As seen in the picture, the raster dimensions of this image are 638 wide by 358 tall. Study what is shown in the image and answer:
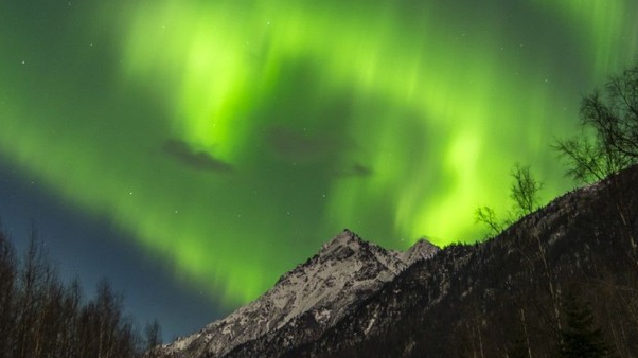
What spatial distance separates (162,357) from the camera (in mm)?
56547

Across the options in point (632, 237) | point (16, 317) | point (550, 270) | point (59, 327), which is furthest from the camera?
point (59, 327)

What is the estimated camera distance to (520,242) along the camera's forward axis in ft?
80.7

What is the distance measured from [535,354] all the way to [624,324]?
11.4 m

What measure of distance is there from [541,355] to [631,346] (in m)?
10.7

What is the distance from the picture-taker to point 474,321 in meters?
38.5

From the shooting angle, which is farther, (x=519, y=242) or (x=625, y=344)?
(x=625, y=344)

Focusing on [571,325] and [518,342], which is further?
[518,342]

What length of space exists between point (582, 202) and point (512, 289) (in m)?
12.0

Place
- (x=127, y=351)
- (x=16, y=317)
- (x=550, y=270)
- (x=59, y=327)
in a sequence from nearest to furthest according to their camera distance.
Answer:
(x=550, y=270)
(x=16, y=317)
(x=59, y=327)
(x=127, y=351)

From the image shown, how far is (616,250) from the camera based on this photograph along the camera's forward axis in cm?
1872

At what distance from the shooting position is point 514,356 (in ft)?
113

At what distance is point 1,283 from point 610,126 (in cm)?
3451

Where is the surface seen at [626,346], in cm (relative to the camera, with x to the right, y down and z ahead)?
(2684, 1465, 4401)

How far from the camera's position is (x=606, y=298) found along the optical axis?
43034 mm

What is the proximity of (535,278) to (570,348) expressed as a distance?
240 inches

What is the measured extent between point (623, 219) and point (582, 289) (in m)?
8.53

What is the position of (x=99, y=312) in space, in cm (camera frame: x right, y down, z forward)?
(-1802, 1103, 4238)

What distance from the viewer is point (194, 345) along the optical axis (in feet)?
193

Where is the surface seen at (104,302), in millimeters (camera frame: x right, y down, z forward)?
(-18173, 10500, 43806)

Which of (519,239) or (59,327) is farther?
(59,327)

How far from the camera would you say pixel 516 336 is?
3533 cm

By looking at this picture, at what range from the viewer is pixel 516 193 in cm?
2486
